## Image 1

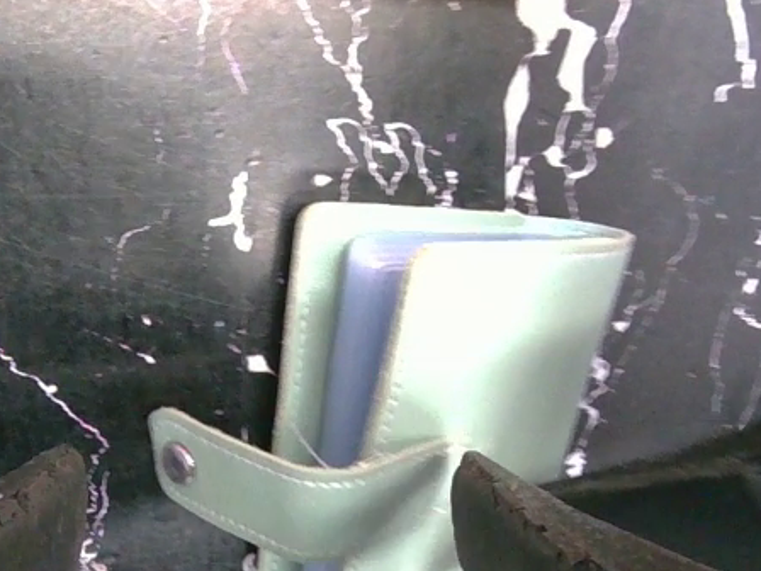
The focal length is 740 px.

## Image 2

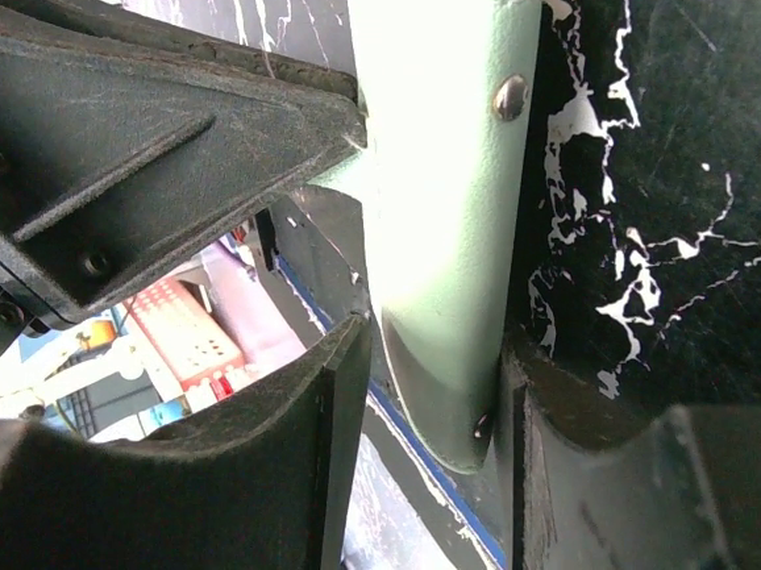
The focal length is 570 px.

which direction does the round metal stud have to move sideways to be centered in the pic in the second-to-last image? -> right
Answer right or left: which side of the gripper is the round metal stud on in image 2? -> right
